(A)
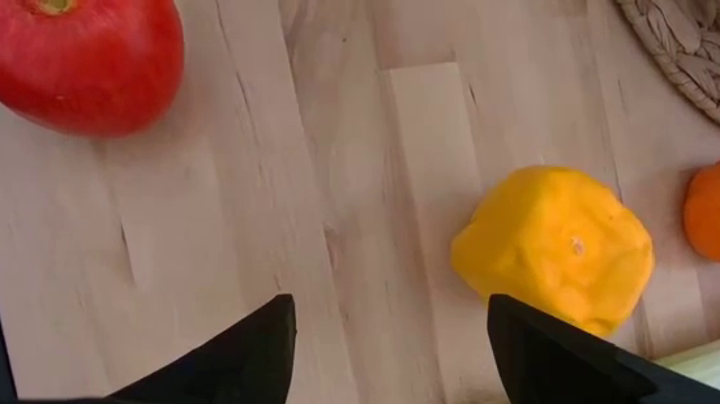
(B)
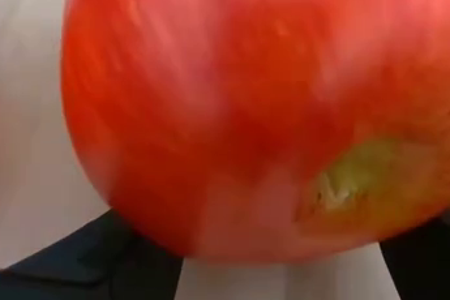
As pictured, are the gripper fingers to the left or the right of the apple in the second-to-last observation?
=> right
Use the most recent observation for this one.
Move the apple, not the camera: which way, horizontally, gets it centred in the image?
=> left
